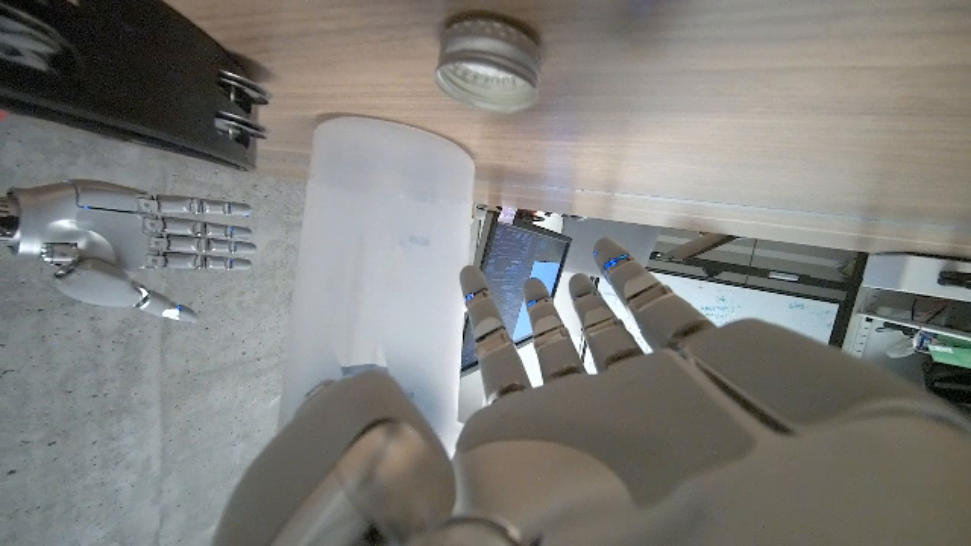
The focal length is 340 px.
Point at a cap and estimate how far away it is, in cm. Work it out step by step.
Location: (487, 61)
Endpoints: (439, 53), (541, 70)
Span in the image = sqrt((541 - 439)^2 + (70 - 53)^2) = 103 px
Real span: about 3.5 cm
Distance from the camera = focal length * real span / span in the image = 340 * 3.5 / 103 = 11.6 cm
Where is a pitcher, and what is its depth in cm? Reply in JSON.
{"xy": [380, 273], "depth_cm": 24.3}
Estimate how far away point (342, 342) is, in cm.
24.3
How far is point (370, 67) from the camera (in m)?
0.160
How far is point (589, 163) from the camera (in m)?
0.260
